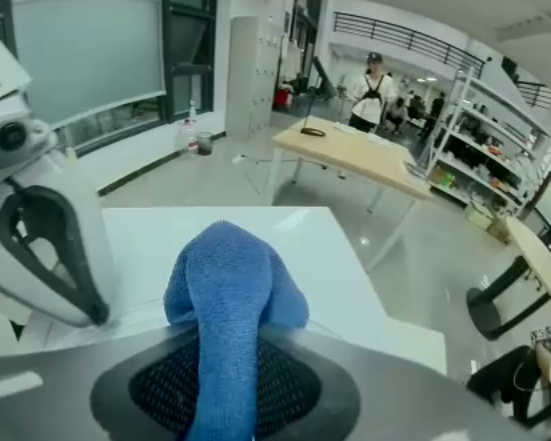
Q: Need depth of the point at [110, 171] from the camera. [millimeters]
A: Approximately 1567 millimeters
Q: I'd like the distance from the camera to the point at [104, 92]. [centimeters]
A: Approximately 133.8 centimeters
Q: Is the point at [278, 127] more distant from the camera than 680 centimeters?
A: No
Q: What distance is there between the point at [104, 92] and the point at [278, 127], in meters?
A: Approximately 2.843 meters
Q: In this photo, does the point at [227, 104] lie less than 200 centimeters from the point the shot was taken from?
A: No
